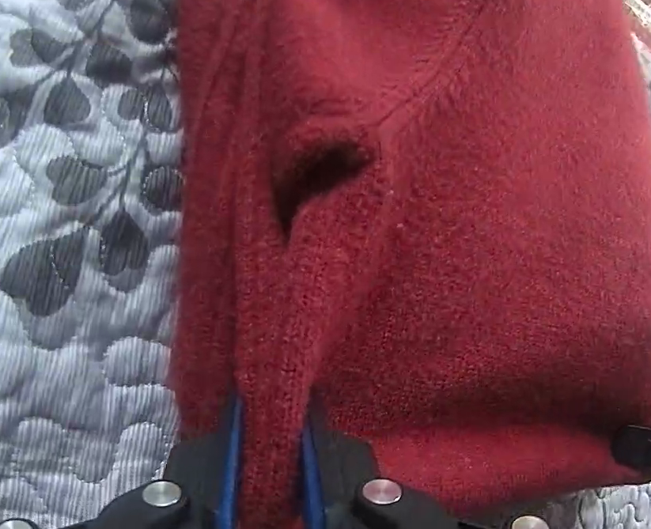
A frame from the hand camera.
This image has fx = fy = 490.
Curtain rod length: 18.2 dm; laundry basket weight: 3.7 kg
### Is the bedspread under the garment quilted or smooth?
Quilted

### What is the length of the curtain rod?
18.2 dm

### How much more depth does the spot at pixel (247, 100) have than the spot at pixel (313, 465)? Use cm.
6.1 centimeters.

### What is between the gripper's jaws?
Part of a red knitted garment is between the jaws.

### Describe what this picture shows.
A red knitted garment lies on a pale quilted cover with a grey leaf pattern, with a black and blue gripper at the bottom around part of the knit.

### Along the viewing direction, how far away is the dark red knitted garment at (467, 179)? Use cm.
15.2 centimeters.

